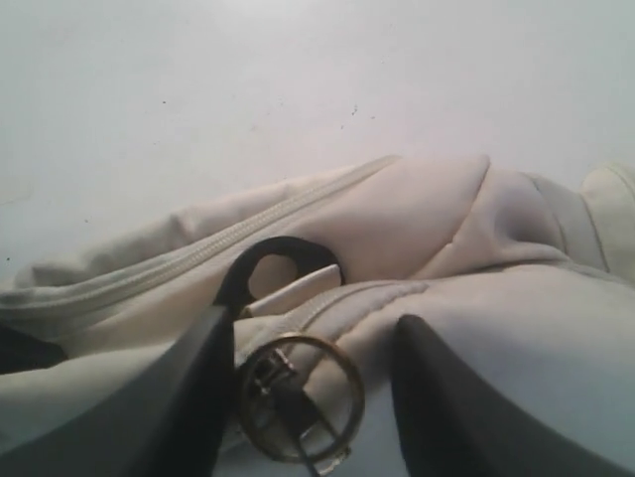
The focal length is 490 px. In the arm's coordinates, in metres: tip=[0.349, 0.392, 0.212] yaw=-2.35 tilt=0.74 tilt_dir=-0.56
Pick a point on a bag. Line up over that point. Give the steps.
Bag: pixel (510, 262)
Where the gripper would land: (370, 383)
Offset right in the image ≈ 0.055 m
Offset up in the image ≈ 0.027 m
Image right, in the arm's axes = (cos(yaw), sin(yaw)) = (cos(-2.35), sin(-2.35)) = (-0.703, -0.711)
Image up, in the arm's axes = (-sin(yaw), cos(yaw)) = (0.711, -0.703)
Move = offset right × image right + offset up × image up = 0.055 × (-0.703, -0.711) + 0.027 × (0.711, -0.703) = (-0.019, -0.058) m
Target = tip + move = (0.349, 0.392) + (-0.019, -0.058) = (0.330, 0.334) m
Distance to move = √((-0.019)² + (-0.058)²) = 0.061 m
Already lined up (within 0.02 m)? 0.061 ≥ 0.02, so no
